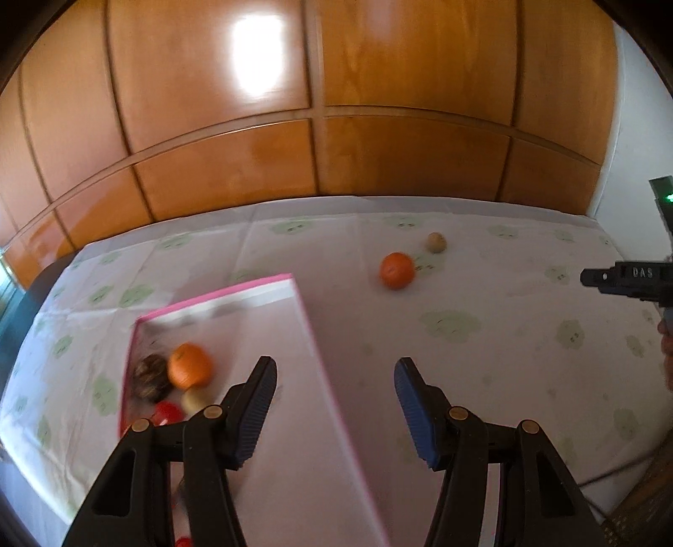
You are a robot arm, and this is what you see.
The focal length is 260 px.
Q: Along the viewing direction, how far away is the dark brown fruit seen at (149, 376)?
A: about 7 inches
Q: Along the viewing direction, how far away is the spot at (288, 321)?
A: about 10 inches
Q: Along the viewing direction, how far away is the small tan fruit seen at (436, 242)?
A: about 12 inches
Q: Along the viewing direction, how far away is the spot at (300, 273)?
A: about 12 inches
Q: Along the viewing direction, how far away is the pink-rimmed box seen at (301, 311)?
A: about 9 inches
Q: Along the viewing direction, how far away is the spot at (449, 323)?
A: about 10 inches
